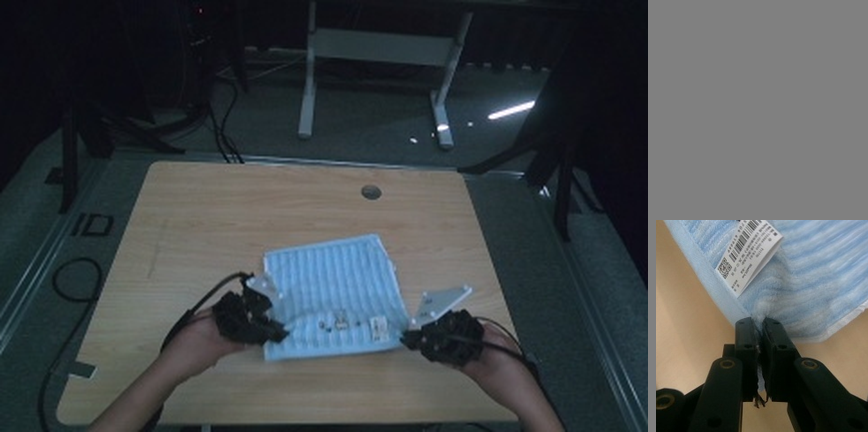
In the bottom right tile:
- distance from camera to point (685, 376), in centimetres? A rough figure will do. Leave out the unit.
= 19
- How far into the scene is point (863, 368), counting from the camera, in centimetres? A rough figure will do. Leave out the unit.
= 23
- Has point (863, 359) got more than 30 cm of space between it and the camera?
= No.
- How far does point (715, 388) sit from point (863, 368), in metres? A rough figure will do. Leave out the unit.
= 0.21
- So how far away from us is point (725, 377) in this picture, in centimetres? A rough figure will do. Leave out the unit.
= 6
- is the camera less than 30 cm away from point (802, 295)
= Yes.
